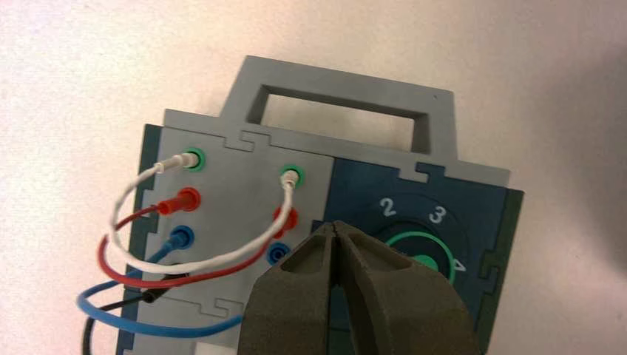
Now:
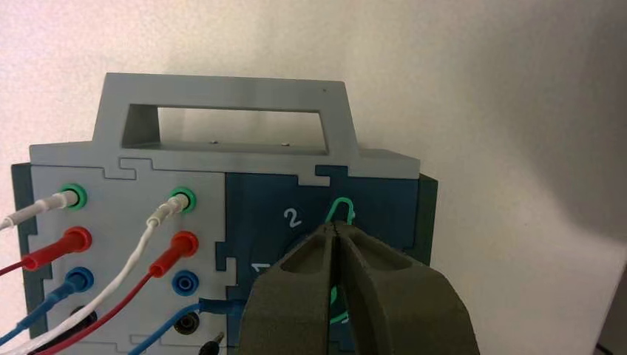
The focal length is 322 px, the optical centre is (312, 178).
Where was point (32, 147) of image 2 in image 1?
[166, 111]
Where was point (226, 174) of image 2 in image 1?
[335, 159]
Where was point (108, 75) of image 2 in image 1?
[247, 57]
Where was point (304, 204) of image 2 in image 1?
[401, 196]
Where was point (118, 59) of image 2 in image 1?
[222, 51]
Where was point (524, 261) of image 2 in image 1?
[571, 293]
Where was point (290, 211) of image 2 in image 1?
[386, 201]
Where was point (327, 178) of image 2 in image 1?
[426, 175]
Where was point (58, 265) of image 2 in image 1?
[165, 221]
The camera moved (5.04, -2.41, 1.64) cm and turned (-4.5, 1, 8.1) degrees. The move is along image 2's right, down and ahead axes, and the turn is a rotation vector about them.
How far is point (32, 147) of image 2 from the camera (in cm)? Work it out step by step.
Match in image 1: (166, 111)
Lens distortion: small
With the camera's turn undone = (166, 111) rotated by (4.5, -1, -8.1) degrees = (147, 106)
Parallax in x = 147 − 32 = 115 px
Pixels from centre = 147 − 312 = -165 px
Depth = (focal length × move right − pixels from centre × move ahead) / parallax = (322 × 5.04 − (-165) × 1.64) / 115 = (1622.88 − (-270.6)) / 115 = 1893.48 / 115 = 16.5 cm
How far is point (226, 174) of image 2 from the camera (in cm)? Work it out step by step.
Match in image 1: (335, 159)
Lens distortion: small
With the camera's turn undone = (335, 159) rotated by (4.5, -1, -8.1) degrees = (325, 131)
Parallax in x = 325 − 226 = 99 px
Pixels from centre = 325 − 312 = 13 px
Depth = (focal length × move right − pixels from centre × move ahead) / parallax = (322 × 5.04 − 13 × 1.64) / 99 = (1622.88 − 21.32) / 99 = 1601.56 / 99 = 16.2 cm
